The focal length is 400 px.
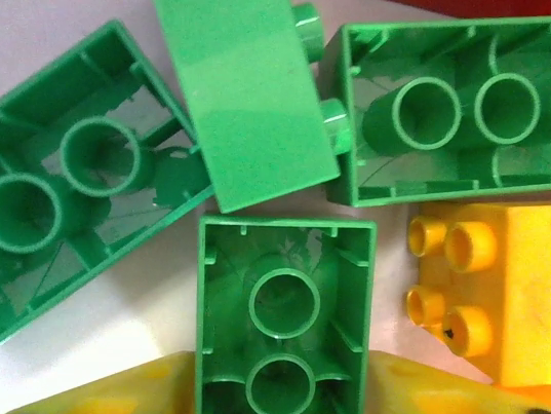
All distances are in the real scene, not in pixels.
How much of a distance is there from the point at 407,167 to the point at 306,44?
1.53 inches

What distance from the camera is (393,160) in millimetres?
88

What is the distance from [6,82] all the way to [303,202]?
68 mm

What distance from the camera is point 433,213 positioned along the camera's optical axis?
90 mm

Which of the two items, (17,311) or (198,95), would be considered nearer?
(198,95)

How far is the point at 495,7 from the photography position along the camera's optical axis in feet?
0.291

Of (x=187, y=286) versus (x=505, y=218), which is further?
(x=187, y=286)

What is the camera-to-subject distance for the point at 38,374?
88 mm

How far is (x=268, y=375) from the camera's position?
0.300 ft

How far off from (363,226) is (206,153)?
0.032 meters

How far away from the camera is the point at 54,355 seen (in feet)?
0.291

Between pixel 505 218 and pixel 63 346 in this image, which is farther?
pixel 63 346

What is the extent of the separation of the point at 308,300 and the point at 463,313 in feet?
0.096

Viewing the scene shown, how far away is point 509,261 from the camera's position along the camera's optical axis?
6.8 cm

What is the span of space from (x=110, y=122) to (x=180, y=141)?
20mm

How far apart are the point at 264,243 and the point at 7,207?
0.159 feet

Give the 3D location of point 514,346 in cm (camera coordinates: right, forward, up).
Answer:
(4.1, 6.9, -2.4)

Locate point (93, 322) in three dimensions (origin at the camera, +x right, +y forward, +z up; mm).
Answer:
(-41, 89, -26)

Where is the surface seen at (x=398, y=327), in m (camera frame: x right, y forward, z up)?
(0.030, 0.098, -0.030)

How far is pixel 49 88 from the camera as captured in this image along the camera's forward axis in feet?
0.221

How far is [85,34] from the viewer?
85mm
